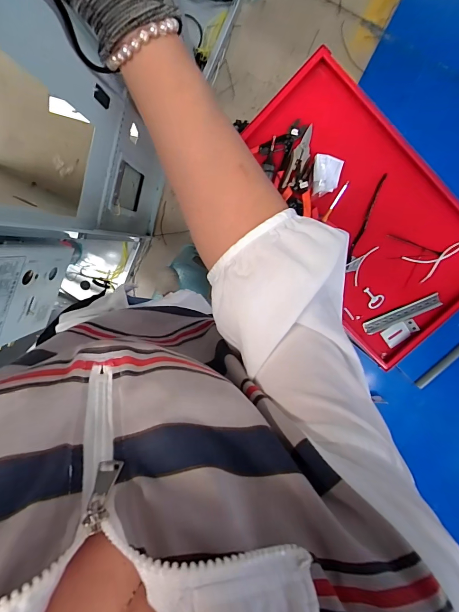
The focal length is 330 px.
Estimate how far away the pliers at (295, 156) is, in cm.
83.3
